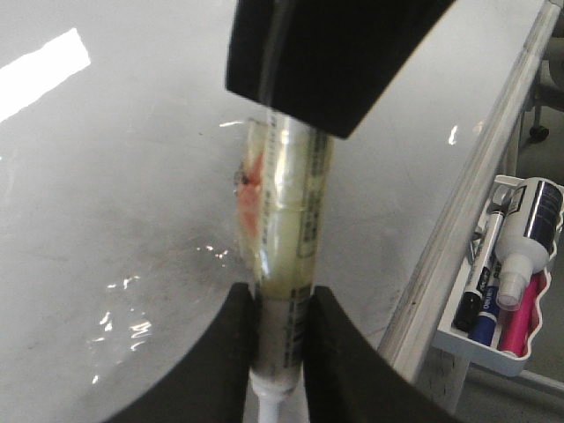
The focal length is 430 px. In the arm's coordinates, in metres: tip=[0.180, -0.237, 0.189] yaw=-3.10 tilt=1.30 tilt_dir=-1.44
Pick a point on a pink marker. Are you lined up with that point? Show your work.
Pink marker: pixel (523, 310)
Spot straight below the gripper: (280, 317)
Offset right in the image ~ 0.146 m
Offset up in the image ~ 0.158 m
Image right, in the arm's axes = (cos(yaw), sin(yaw)) = (cos(-3.10), sin(-3.10)) = (-0.999, -0.042)
Image up, in the arm's axes = (-sin(yaw), cos(yaw)) = (0.042, -0.999)
Move = offset right * image right + offset up * image up = 0.146 * (-0.999, -0.042) + 0.158 * (0.042, -0.999) = (-0.139, -0.164) m
New position = tip + move = (0.180, -0.237) + (-0.139, -0.164) = (0.041, -0.401) m
Distance to move = sqrt((-0.139)**2 + (-0.164)**2) = 0.215 m
Lined up (within 0.02 m)? 0.215 >= 0.02, so no
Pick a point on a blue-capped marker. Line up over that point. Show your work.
Blue-capped marker: pixel (485, 323)
Spot straight below the gripper: (280, 317)
Offset right in the image ~ 0.113 m
Offset up in the image ~ 0.151 m
Image right, in the arm's axes = (cos(yaw), sin(yaw)) = (cos(-3.10), sin(-3.10)) = (-0.999, -0.042)
Image up, in the arm's axes = (-sin(yaw), cos(yaw)) = (0.042, -0.999)
Move = offset right * image right + offset up * image up = 0.113 * (-0.999, -0.042) + 0.151 * (0.042, -0.999) = (-0.107, -0.156) m
New position = tip + move = (0.180, -0.237) + (-0.107, -0.156) = (0.073, -0.393) m
Distance to move = sqrt((-0.107)**2 + (-0.156)**2) = 0.189 m
Lined up before moving (within 0.02 m)? 0.189 >= 0.02, so no
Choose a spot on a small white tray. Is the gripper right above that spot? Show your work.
Small white tray: pixel (478, 347)
Spot straight below the gripper: (280, 317)
Offset right in the image ~ 0.100 m
Offset up in the image ~ 0.130 m, after correcting for the viewing angle (in raw pixels, the point is below the landing spot)
Image right, in the arm's axes = (cos(yaw), sin(yaw)) = (cos(-3.10), sin(-3.10)) = (-0.999, -0.042)
Image up, in the arm's axes = (-sin(yaw), cos(yaw)) = (0.042, -0.999)
Move = offset right * image right + offset up * image up = 0.100 * (-0.999, -0.042) + 0.130 * (0.042, -0.999) = (-0.094, -0.134) m
New position = tip + move = (0.180, -0.237) + (-0.094, -0.134) = (0.086, -0.371) m
Distance to move = sqrt((-0.094)**2 + (-0.134)**2) = 0.164 m
Lined up (within 0.02 m)? 0.164 >= 0.02, so no
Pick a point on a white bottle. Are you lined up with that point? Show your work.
White bottle: pixel (538, 221)
Spot straight below the gripper: (280, 317)
Offset right in the image ~ 0.183 m
Offset up in the image ~ 0.224 m
Image right, in the arm's axes = (cos(yaw), sin(yaw)) = (cos(-3.10), sin(-3.10)) = (-0.999, -0.042)
Image up, in the arm's axes = (-sin(yaw), cos(yaw)) = (0.042, -0.999)
Move = offset right * image right + offset up * image up = 0.183 * (-0.999, -0.042) + 0.224 * (0.042, -0.999) = (-0.173, -0.231) m
New position = tip + move = (0.180, -0.237) + (-0.173, -0.231) = (0.007, -0.468) m
Distance to move = sqrt((-0.173)**2 + (-0.231)**2) = 0.289 m
Lined up (within 0.02 m)? 0.289 >= 0.02, so no
